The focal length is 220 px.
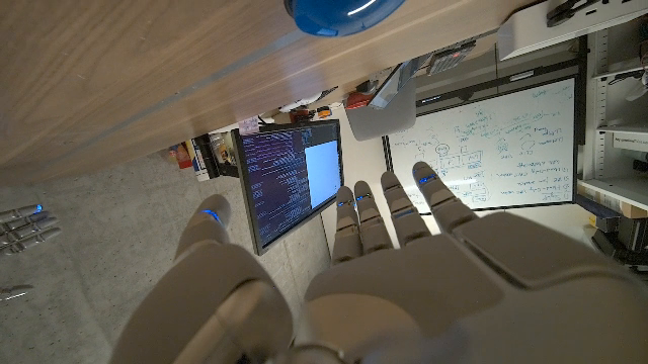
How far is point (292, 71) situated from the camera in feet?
1.01

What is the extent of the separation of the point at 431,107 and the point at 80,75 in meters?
1.93

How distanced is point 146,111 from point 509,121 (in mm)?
2002

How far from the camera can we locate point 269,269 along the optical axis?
69.34 inches

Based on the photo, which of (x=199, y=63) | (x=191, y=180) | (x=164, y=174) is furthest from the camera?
(x=191, y=180)

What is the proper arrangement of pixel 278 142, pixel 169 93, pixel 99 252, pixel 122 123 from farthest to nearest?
pixel 99 252 > pixel 278 142 > pixel 122 123 > pixel 169 93

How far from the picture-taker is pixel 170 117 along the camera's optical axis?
1.261 ft

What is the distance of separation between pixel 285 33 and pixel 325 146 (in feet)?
2.75

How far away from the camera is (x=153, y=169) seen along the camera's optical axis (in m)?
1.08

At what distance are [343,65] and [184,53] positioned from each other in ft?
0.71

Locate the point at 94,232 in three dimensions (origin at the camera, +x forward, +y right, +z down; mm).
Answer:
(869, -892, 139)

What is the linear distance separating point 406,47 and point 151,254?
49.06 inches

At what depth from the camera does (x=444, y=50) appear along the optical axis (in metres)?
0.70

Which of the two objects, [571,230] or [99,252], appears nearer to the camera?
[99,252]

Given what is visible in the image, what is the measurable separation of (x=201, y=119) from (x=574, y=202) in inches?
89.31

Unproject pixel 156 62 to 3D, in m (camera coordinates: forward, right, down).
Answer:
(0.196, -0.148, -0.105)

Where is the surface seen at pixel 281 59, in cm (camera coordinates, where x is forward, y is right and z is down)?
(25.8, -5.0, -14.2)

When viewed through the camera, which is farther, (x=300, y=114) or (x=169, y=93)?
(x=300, y=114)

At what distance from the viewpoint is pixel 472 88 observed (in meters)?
1.59

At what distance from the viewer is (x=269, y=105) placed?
47.9 centimetres

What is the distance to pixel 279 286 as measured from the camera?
1849 millimetres

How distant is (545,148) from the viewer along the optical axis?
152.2cm

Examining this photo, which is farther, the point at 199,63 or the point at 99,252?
the point at 99,252
